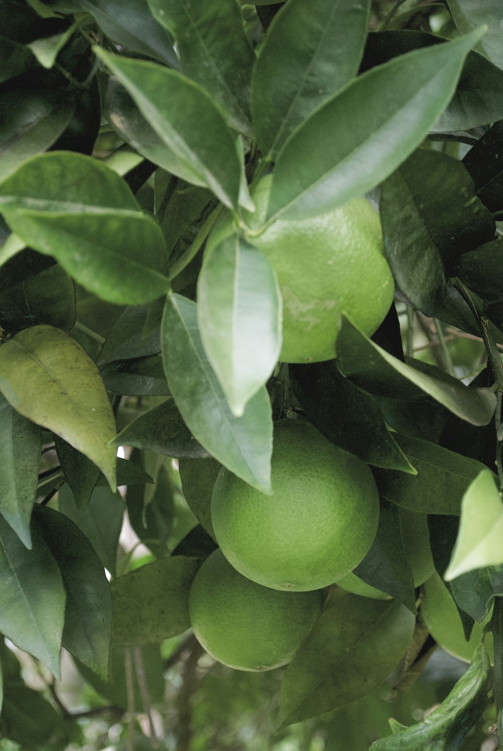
Tell me how far into the scene the dark green leaf at [364, 131] sits, measured from the camera. (in m)
0.369
How long does the dark green leaf at [364, 131] measure from end to end (m)?
0.091
How far does the round green fruit at [323, 273] extend at its longest (m)?
0.070
How far from the camera would you say the round green fruit at [323, 273] is (m)?
0.406
